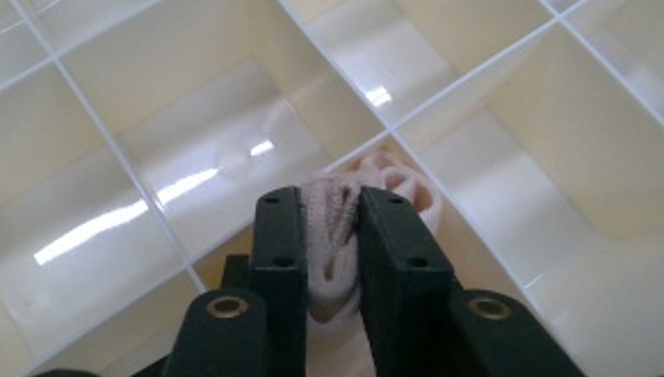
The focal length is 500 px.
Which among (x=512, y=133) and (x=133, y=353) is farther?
(x=512, y=133)

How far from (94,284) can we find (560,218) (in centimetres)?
15.1

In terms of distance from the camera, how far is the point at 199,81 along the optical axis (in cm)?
16.6

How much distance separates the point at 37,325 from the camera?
13.9cm

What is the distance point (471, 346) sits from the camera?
6.3cm

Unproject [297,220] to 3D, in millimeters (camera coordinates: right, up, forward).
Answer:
(-6, -6, 90)

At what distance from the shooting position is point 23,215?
14.9cm

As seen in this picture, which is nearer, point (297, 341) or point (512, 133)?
point (297, 341)

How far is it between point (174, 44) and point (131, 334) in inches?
3.30

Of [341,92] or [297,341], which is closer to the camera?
[297,341]

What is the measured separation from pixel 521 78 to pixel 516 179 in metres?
0.034

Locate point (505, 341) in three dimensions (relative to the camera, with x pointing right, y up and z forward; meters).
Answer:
(0.021, -0.019, 0.064)

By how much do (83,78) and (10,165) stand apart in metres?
0.037

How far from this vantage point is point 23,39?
0.546 ft

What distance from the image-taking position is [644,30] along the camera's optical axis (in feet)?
0.595

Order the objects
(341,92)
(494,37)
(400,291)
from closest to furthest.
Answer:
(400,291) → (341,92) → (494,37)

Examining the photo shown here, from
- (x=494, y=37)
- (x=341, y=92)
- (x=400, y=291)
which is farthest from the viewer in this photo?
(x=494, y=37)

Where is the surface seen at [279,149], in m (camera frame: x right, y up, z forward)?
(-0.018, 0.013, 0.165)

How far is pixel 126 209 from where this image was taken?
0.153 m

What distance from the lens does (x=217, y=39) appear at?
0.153m

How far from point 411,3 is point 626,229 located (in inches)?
4.02

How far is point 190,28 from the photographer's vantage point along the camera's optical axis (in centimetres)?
14.1
